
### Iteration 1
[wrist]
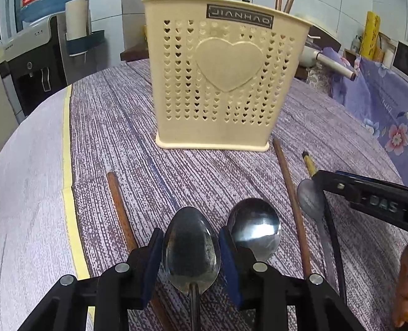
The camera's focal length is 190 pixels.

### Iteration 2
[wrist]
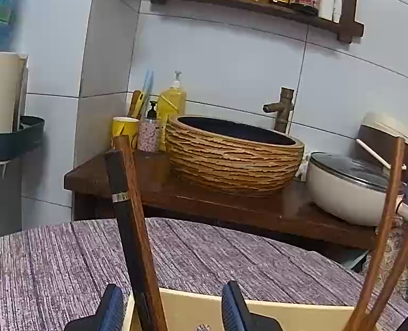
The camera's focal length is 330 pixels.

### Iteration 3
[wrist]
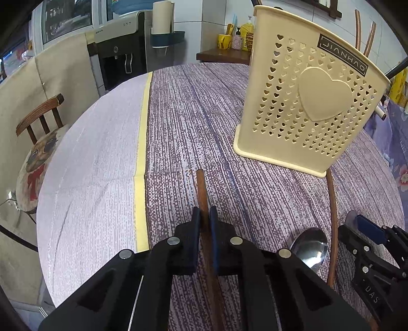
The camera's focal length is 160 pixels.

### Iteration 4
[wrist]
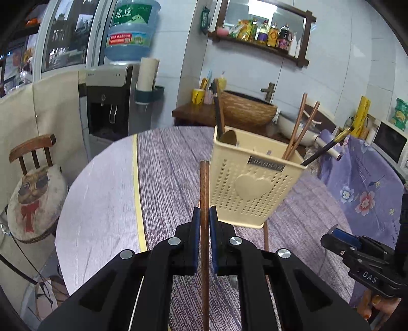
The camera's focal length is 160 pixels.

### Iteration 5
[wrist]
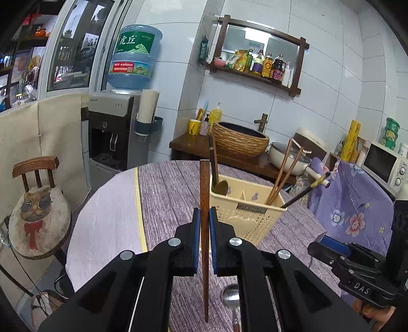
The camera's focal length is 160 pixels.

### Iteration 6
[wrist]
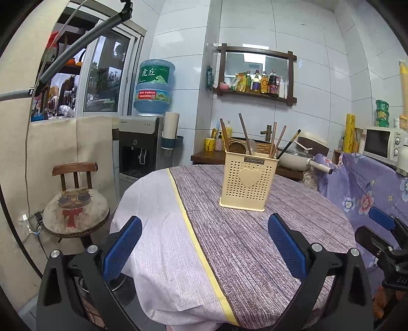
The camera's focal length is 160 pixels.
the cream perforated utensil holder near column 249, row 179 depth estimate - 0.392 meters
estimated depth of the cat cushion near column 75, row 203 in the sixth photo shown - 0.465 meters
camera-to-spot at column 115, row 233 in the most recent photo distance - 0.079 meters
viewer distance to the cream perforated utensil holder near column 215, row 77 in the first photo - 0.150 meters
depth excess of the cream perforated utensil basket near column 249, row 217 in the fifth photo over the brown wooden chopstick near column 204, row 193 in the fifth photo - 0.139 meters
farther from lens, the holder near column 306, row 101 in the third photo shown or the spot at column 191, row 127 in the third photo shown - The spot at column 191, row 127 in the third photo shown
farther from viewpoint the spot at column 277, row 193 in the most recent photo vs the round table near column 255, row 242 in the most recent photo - The spot at column 277, row 193 in the most recent photo
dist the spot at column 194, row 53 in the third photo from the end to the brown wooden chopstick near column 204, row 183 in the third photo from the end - 0.995 meters
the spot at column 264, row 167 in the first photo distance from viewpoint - 0.198 meters
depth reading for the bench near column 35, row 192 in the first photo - 0.143 meters
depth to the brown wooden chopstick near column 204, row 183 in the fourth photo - 0.118 meters
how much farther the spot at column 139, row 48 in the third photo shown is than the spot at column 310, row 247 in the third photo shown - 0.370 meters
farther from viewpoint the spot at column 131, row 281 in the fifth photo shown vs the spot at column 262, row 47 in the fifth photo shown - The spot at column 262, row 47 in the fifth photo shown
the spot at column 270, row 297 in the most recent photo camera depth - 0.156 meters
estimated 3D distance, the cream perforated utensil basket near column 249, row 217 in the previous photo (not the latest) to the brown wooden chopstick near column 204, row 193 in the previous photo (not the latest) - 0.170 meters
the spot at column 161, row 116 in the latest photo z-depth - 0.898 meters
